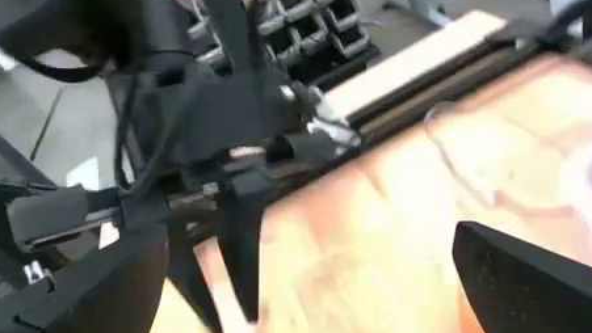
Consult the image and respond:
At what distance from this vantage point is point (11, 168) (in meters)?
0.97

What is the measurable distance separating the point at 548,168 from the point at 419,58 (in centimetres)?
29.9

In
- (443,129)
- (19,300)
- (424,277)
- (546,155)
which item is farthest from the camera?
(443,129)

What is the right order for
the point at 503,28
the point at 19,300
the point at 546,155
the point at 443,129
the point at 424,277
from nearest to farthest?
the point at 19,300
the point at 424,277
the point at 546,155
the point at 443,129
the point at 503,28

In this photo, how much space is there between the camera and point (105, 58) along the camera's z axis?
208 mm

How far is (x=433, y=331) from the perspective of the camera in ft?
1.26

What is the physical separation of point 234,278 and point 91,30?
0.506 ft

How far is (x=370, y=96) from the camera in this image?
0.67 metres

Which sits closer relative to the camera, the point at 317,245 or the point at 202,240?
the point at 317,245

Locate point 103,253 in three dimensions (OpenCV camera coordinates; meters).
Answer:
(-0.039, 0.018, 0.082)

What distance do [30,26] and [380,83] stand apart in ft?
1.90

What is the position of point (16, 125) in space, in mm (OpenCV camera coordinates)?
(-2792, -414, 4013)

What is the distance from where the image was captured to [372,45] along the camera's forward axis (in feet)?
7.70

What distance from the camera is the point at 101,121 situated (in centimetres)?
320.0

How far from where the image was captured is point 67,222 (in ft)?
0.60

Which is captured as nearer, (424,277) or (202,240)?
(424,277)

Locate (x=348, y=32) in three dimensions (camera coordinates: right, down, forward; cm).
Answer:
(27.0, -70.8, 225.0)

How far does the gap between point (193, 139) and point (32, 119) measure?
178.91 inches

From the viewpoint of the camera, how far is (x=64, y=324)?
0.198ft

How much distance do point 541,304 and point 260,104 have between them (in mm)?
137

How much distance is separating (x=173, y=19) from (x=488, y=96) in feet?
1.57

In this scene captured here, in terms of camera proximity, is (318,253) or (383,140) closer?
(318,253)

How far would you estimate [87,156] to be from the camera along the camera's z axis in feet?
9.23
